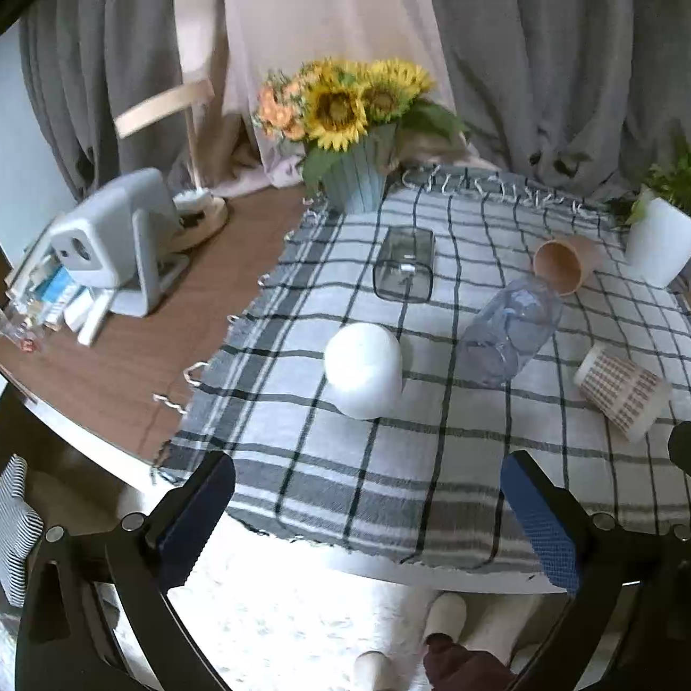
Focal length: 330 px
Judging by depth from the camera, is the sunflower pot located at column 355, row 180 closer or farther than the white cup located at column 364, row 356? farther
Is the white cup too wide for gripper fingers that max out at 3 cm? Yes
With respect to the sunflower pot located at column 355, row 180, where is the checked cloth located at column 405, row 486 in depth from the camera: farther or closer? closer
